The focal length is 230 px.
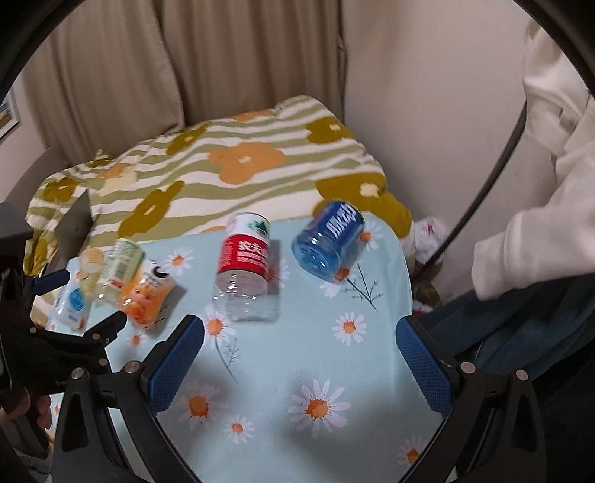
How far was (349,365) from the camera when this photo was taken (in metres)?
0.229

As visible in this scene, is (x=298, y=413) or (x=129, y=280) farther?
(x=129, y=280)

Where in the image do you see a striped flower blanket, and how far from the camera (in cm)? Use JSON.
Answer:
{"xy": [231, 163], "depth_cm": 79.6}

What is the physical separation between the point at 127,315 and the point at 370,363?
0.298 m

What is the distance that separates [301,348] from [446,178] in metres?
0.641

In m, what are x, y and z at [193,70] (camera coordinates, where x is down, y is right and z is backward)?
(-1.082, -0.619, -0.922)

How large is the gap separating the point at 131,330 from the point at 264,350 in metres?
0.207

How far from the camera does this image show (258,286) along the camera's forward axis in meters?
0.243

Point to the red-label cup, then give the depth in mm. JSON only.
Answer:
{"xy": [247, 265], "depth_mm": 246}

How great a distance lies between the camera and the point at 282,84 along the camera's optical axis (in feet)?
3.824

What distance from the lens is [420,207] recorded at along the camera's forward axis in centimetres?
73.3

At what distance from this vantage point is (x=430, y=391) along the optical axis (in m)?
0.069

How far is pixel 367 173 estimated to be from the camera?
55.8 cm

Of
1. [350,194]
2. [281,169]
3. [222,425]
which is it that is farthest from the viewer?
[281,169]

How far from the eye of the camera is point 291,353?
0.790ft

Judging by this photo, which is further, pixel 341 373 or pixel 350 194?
pixel 350 194

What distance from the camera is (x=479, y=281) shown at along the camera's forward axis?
15.4cm

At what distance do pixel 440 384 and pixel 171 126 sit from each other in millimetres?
1579

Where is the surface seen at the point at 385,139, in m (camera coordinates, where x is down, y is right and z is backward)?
(-0.494, 0.382, -0.858)

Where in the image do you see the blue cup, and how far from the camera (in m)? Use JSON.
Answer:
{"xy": [328, 237], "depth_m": 0.259}
